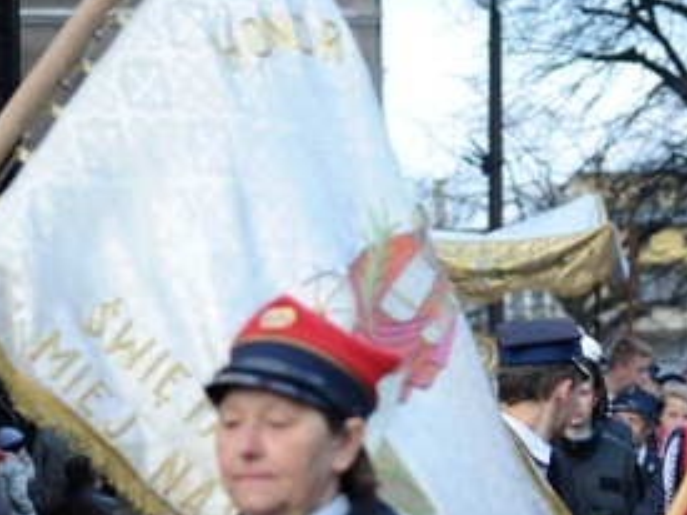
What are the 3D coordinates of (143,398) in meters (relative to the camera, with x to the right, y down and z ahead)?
(-0.38, 0.27, 5.18)

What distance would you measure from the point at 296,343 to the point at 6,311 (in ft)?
3.90

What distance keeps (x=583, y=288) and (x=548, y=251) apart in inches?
24.9

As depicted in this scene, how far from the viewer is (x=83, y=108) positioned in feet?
17.4

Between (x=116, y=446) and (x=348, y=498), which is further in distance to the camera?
(x=116, y=446)

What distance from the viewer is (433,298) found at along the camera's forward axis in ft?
18.0

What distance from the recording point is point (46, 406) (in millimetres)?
5128

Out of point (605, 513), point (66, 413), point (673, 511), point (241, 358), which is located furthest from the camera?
point (605, 513)

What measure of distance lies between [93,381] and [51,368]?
3.5 inches

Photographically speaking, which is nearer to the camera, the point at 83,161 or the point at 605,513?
the point at 83,161

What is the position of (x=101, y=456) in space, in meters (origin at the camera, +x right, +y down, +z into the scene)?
(-0.46, 0.38, 5.17)

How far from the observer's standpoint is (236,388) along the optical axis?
13.3 ft

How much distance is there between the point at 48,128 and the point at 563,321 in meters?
3.51

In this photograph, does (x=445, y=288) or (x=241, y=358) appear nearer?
(x=241, y=358)

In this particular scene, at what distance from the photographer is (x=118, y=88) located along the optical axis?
535 centimetres

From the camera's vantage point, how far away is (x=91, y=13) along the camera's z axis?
5226 millimetres

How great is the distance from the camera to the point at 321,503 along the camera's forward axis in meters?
4.05

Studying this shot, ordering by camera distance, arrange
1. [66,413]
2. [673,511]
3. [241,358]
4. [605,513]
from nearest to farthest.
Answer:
[241,358] → [66,413] → [673,511] → [605,513]

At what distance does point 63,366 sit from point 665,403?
415 inches

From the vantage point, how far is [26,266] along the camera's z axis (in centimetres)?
515

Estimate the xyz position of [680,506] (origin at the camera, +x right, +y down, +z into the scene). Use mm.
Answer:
(950, 701, 7501)

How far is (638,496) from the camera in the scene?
39.0ft

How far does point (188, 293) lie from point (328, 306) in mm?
295
